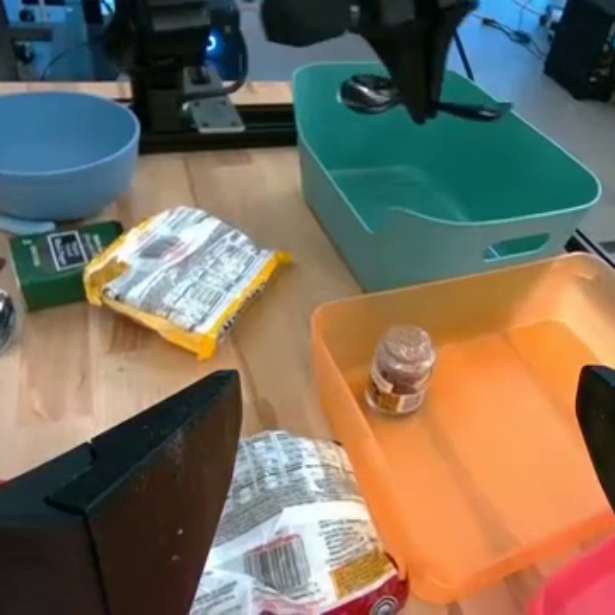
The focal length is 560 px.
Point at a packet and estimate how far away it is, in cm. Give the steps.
Location: (181, 272)
Edge pixels: (116, 241), (242, 306)
Span in pixels = √((242 - 116)² + (306 - 241)²) = 142 px
Physical span ≈ 10.6 cm
Distance from the camera = focal length · physical span / span in pixels = 560 · 10.6 / 142 = 41.8 cm
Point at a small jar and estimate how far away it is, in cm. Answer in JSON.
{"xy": [402, 364], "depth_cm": 35.4}
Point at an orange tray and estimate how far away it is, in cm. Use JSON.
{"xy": [482, 492], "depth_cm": 35.6}
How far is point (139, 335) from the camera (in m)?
0.409
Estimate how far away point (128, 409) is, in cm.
36.2
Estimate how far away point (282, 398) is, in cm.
38.8
